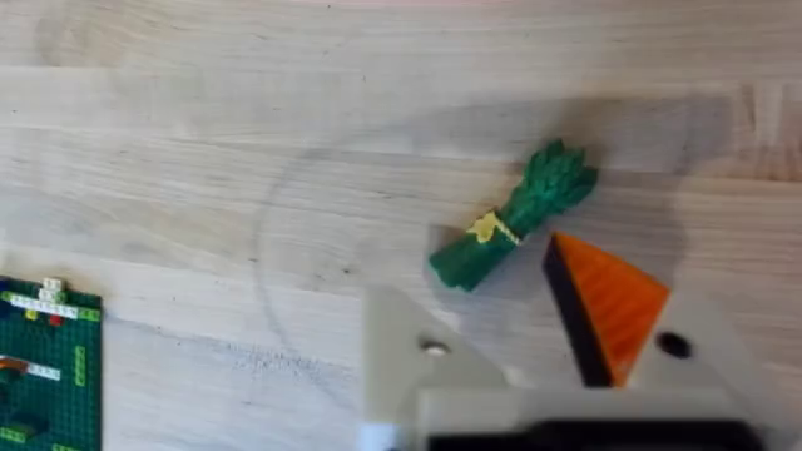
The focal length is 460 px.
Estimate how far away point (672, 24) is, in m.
0.23
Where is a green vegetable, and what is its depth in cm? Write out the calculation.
Pixel: (514, 217)
Edges: (437, 275), (586, 154)
Span in the image = √((586 − 437)² + (275 − 154)²) = 192 px
Real span ≈ 9.7 cm
Distance = focal length × real span / span in the image = 460 × 9.7 / 192 = 23.2 cm
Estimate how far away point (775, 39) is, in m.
0.22
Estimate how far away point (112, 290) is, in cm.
34.4
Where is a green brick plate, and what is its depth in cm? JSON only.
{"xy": [44, 365], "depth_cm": 36.0}
